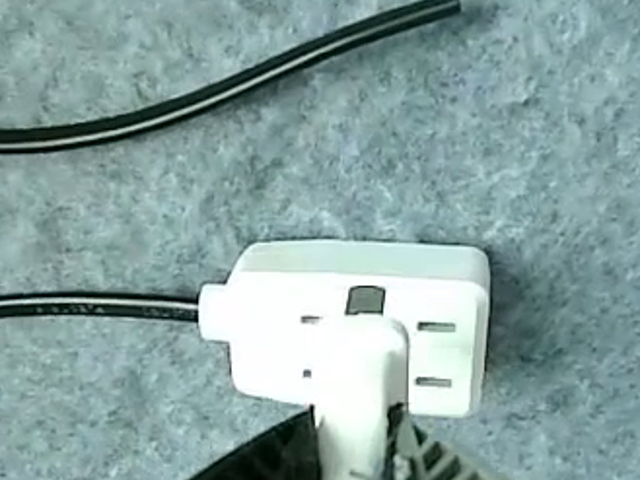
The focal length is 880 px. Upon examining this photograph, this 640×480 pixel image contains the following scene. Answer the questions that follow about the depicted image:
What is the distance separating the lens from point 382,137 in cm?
16.9

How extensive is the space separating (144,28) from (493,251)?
3.09 inches

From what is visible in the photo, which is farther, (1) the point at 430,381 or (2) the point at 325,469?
(1) the point at 430,381

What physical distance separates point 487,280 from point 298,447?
5.7 centimetres

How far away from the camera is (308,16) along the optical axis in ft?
0.535

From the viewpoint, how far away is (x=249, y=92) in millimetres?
163

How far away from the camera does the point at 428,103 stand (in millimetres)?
166

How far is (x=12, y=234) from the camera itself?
18.3 cm

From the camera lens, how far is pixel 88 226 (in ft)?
0.592

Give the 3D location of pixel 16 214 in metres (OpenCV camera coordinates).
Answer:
(-0.061, -0.005, 0.181)

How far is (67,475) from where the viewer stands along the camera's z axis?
0.204 meters

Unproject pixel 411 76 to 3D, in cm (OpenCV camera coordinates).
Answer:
(1.7, -3.0, 16.4)

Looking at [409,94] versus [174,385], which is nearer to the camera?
[409,94]

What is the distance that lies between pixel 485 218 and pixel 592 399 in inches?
1.91

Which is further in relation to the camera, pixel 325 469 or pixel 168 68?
pixel 168 68

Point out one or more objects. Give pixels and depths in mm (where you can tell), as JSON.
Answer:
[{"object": "white outlet socket", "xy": [440, 352], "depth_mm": 159}, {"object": "white two-prong plug", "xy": [360, 385]}]

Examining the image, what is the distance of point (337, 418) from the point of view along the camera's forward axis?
0.130 m

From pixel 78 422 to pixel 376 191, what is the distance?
86 millimetres
